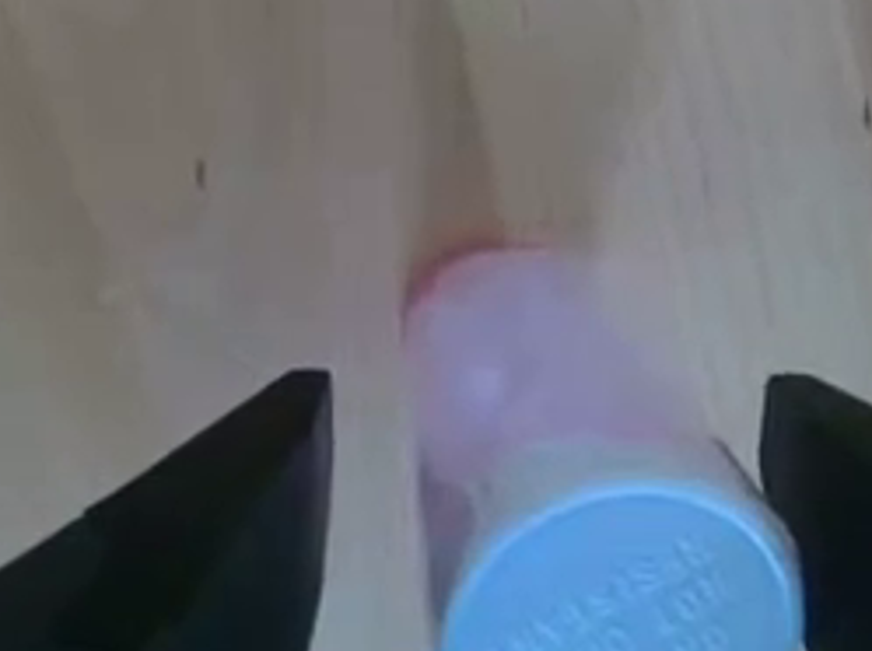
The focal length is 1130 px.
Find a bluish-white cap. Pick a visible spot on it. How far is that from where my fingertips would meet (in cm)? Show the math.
Where the fingertips would meet: pixel (555, 415), depth ≈ 10.9 cm
Bluish-white cap: pixel (625, 624), depth ≈ 7.9 cm
Ahead = object depth − fingertip depth = 7.9 − 10.9 = -3.0 cm
Right of the fingertips ≈ 0.2 cm
Down from the fingertips ≈ 1.0 cm
Total distance = √(ahead² + right² + down²) = √((-3.0)² + 0.2² + 1.0²) = 3.2 cm
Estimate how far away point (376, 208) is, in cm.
13.1
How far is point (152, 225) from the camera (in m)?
0.129
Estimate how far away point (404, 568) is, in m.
0.144
